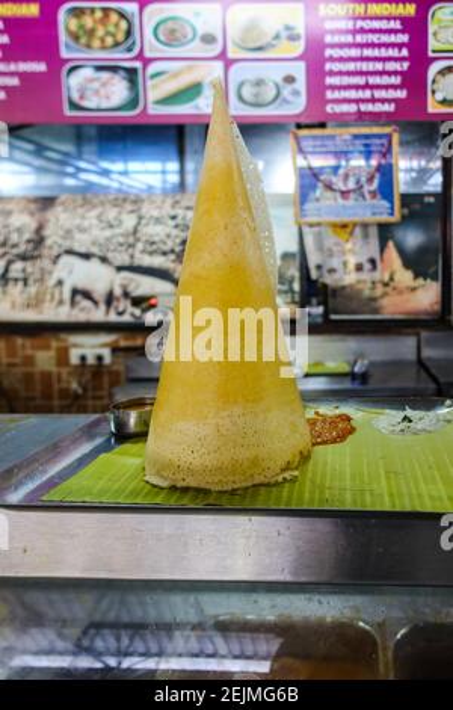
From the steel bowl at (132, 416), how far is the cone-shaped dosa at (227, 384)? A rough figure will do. They're about 18 centimetres apart.
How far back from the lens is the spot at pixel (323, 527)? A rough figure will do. Its depth is about 70 centimetres.
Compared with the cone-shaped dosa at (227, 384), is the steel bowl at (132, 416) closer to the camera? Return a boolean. false
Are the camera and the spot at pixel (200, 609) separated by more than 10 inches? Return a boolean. true
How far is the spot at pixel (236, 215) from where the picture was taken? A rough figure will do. About 79 centimetres.
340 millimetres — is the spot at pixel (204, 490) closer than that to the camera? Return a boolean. false
